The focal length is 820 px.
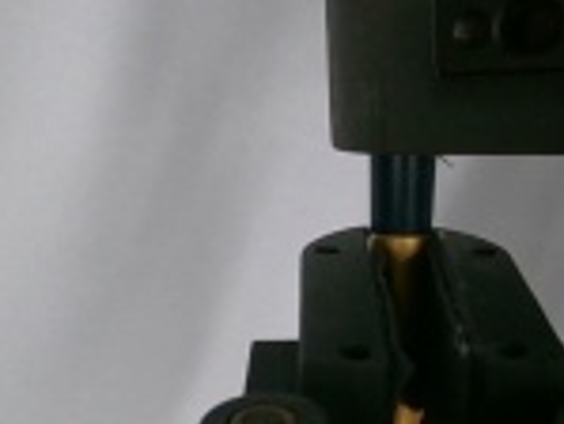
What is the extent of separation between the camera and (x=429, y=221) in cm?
9.4

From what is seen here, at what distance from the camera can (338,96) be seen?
80 millimetres

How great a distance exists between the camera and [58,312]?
0.575ft

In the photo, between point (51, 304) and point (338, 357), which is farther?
point (51, 304)

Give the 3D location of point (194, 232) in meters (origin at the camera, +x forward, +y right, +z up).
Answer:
(0.174, -0.018, -0.005)

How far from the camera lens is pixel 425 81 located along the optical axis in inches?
2.89

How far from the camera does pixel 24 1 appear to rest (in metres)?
0.163

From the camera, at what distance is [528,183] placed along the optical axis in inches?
6.92

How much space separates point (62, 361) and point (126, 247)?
29 mm

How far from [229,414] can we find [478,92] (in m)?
0.036

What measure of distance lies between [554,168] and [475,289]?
99 millimetres

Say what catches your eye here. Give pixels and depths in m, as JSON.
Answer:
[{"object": "dark shaft", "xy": [406, 198], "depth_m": 0.092}]

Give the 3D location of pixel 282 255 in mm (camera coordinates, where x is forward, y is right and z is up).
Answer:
(176, 0, -10)

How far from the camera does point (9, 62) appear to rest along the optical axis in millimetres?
165

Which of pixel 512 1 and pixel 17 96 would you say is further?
pixel 17 96

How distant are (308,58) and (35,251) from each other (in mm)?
68

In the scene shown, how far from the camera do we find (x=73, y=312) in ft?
0.575

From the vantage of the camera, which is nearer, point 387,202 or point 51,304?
point 387,202
